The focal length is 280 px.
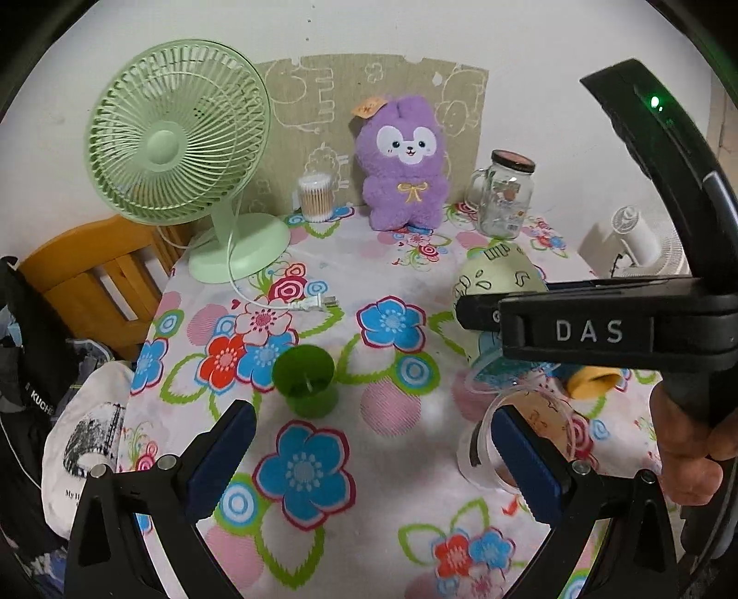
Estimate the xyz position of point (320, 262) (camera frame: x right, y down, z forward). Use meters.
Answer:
(-0.070, -0.081, 0.381)

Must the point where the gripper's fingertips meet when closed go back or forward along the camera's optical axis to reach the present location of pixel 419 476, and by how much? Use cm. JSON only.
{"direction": "forward", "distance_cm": 7.4}

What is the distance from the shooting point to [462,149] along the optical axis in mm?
439

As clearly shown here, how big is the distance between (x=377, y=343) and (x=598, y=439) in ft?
0.873

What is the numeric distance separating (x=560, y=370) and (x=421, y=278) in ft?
0.682

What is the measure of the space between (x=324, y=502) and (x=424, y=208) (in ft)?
1.313

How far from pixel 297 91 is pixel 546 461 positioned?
0.503 meters

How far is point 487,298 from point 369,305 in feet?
0.689

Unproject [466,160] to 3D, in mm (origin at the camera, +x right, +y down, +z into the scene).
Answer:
(182, -308, 456)

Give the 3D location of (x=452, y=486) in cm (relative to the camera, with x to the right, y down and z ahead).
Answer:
(6.6, 13.5, 19.7)

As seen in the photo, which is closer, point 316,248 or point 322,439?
point 322,439

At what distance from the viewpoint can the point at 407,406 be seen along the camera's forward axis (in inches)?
9.71

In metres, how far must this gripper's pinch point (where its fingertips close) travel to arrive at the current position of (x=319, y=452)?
0.124

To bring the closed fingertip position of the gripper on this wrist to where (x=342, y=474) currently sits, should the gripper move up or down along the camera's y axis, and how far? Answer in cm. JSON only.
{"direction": "down", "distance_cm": 9.0}

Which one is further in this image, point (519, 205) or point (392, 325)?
point (519, 205)

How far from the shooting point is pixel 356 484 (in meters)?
0.201

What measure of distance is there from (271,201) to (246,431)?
463mm

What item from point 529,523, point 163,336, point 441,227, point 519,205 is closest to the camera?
point 529,523

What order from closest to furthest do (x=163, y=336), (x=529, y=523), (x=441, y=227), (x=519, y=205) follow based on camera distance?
(x=529, y=523) < (x=163, y=336) < (x=519, y=205) < (x=441, y=227)

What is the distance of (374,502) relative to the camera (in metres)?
0.191

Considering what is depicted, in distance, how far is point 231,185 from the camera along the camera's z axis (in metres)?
0.263

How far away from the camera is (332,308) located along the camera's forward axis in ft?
1.070

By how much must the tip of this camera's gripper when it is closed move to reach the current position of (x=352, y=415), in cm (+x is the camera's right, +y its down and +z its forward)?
(-1.7, 4.9, 11.1)

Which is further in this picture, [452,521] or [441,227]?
[441,227]

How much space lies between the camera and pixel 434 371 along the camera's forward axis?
0.886 ft

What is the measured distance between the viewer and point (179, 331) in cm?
30.1

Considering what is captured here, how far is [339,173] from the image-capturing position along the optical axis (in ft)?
1.466
